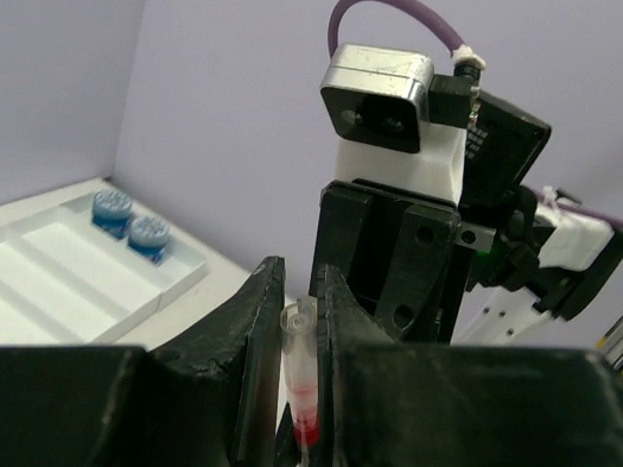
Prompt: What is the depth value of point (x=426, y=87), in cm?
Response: Roughly 17.6 centimeters from the viewpoint.

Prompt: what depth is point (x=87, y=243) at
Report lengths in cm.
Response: Close to 80.7 centimeters.

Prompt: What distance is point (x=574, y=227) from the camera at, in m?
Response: Estimated at 0.401 meters.

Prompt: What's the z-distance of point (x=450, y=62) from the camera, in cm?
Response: It's roughly 68.7 centimeters from the lens.

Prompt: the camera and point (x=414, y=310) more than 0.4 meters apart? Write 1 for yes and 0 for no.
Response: 0

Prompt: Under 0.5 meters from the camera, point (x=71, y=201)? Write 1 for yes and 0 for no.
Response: 0

